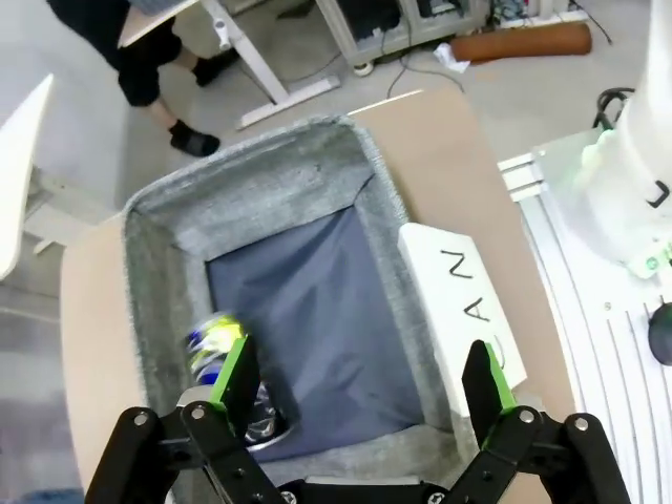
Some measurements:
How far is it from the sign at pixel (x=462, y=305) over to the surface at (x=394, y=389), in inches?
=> 4.0 in.
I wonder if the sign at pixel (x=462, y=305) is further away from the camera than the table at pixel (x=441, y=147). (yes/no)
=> No.
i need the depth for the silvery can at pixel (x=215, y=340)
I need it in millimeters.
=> 320 mm.
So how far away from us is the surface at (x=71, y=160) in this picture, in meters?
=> 1.456 m.
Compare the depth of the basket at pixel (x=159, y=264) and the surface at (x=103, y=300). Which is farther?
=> The surface at (x=103, y=300).
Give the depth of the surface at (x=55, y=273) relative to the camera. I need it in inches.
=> 62.1 in.
